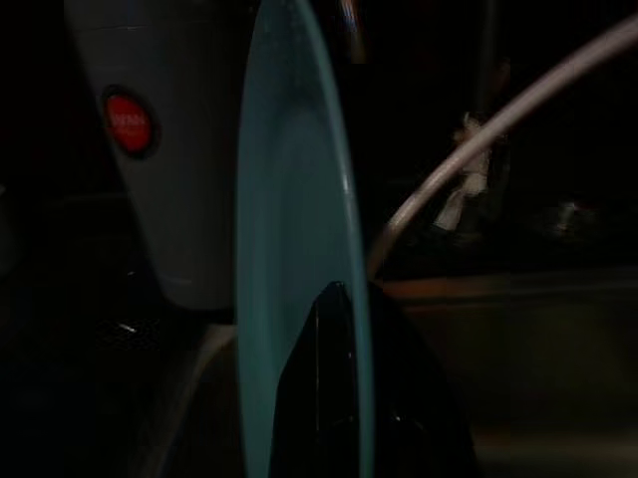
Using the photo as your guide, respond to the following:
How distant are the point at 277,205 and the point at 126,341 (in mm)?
225

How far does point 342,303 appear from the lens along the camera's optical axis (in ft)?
0.279

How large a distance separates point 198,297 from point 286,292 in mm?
187

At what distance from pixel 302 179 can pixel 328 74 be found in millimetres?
78

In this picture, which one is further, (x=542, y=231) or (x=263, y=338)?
(x=542, y=231)

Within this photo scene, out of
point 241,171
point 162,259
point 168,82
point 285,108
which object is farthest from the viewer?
point 162,259

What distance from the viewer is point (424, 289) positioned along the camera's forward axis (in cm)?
37.9

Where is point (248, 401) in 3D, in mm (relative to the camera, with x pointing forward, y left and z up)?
(204, 36, -91)

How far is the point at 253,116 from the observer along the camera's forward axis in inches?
6.86

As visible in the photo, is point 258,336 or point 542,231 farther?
point 542,231

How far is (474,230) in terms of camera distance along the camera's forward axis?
40.1 centimetres

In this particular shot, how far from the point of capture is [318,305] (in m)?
0.088

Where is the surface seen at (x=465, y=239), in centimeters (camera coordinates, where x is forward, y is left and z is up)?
(40.5, -15.0, -1.4)

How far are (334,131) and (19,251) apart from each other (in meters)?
0.510

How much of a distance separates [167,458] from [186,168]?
206 millimetres

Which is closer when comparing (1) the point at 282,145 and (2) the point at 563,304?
(1) the point at 282,145

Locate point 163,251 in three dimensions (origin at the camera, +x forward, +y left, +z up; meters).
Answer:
(0.335, 0.131, -0.022)

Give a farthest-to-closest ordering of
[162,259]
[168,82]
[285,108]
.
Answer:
[162,259] → [168,82] → [285,108]

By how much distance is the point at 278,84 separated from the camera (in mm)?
148

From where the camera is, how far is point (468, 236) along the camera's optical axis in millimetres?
404

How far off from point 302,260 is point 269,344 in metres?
0.066

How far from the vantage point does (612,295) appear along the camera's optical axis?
0.365 metres

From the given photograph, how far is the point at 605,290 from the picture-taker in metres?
0.368
